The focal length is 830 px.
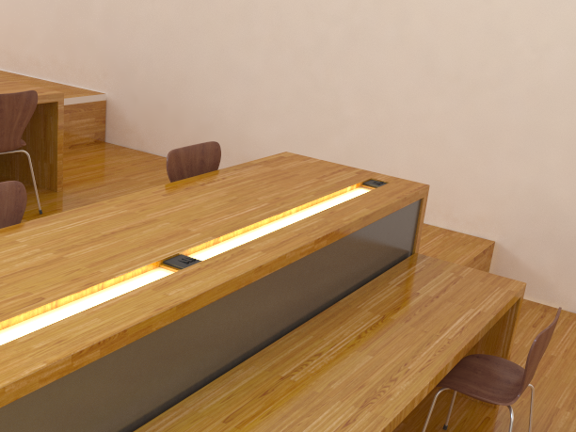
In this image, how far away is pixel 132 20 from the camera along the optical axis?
622 cm

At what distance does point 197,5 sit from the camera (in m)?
5.91

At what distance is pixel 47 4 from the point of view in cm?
659

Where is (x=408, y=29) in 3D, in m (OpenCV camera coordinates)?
(0.74, -1.13, 5.17)

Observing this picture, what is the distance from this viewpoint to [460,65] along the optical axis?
5.06 m

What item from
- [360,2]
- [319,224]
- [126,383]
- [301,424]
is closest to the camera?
[126,383]

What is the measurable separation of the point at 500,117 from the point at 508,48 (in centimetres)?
40

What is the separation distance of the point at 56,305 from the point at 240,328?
625 mm

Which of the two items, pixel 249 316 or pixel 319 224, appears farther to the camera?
pixel 319 224

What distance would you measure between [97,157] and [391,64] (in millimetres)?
2235

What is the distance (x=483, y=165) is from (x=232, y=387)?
3.09m

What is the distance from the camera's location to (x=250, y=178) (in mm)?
3561

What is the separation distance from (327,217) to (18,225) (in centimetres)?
110

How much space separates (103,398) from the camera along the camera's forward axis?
204 cm

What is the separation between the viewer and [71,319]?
2.05m

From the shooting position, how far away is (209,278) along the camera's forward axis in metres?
2.41

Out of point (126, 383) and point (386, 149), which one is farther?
point (386, 149)

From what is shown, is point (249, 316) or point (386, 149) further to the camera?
point (386, 149)

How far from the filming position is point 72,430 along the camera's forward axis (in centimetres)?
196

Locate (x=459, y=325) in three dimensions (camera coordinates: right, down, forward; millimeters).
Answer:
(638, 405, 3074)

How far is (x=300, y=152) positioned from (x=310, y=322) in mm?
2886

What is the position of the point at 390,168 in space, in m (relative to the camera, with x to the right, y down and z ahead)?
(0.66, -0.30, 5.42)

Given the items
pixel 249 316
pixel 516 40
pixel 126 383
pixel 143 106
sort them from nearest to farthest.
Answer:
1. pixel 126 383
2. pixel 249 316
3. pixel 516 40
4. pixel 143 106
